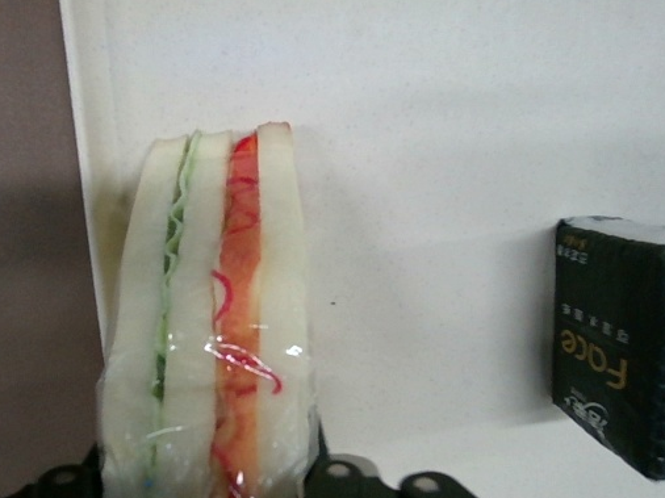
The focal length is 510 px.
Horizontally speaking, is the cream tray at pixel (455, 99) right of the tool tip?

Yes

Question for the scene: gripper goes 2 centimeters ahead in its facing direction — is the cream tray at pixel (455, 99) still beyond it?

Yes

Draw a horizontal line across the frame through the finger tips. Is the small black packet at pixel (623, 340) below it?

No

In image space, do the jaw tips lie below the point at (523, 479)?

No

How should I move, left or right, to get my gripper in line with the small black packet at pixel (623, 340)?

Right

